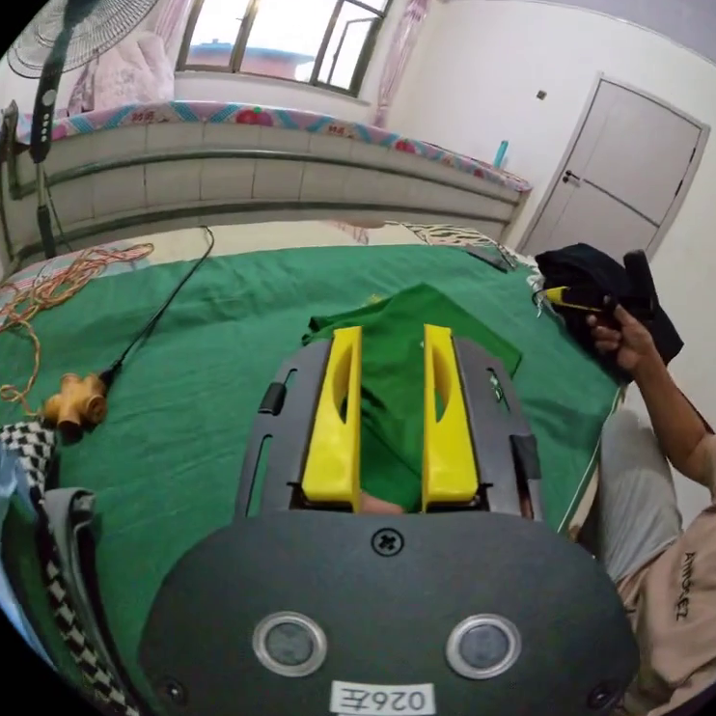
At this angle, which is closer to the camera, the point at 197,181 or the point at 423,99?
the point at 197,181

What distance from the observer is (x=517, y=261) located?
1197 mm

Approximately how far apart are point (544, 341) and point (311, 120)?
1.447 metres

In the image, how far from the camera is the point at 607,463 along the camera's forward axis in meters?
0.437

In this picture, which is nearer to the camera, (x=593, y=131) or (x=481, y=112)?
(x=593, y=131)

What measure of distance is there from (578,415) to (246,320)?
2.697 ft

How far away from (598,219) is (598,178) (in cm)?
45.1

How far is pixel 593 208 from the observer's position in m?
1.781

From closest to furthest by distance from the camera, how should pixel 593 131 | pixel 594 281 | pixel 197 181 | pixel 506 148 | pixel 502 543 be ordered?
pixel 502 543 → pixel 594 281 → pixel 197 181 → pixel 593 131 → pixel 506 148

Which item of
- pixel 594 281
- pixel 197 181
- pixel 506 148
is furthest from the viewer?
pixel 506 148

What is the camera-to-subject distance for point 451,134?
266.1 centimetres

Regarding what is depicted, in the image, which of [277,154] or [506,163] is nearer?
[277,154]

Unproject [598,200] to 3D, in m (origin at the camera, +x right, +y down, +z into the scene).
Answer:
(2.379, -1.569, 1.701)

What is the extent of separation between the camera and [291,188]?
4.192ft

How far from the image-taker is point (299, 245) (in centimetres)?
81.7

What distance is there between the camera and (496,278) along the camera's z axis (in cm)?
98.2

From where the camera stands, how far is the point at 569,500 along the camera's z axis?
14.91 inches

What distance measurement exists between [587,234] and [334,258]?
9.377 ft

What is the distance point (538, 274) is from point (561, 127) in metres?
2.428

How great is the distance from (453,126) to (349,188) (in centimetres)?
263.8

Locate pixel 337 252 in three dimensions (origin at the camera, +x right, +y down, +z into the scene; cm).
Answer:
(-7.0, -32.1, 79.1)

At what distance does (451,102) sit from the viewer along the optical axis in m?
2.454

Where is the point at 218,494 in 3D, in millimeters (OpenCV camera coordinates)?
(-190, 182, 317)
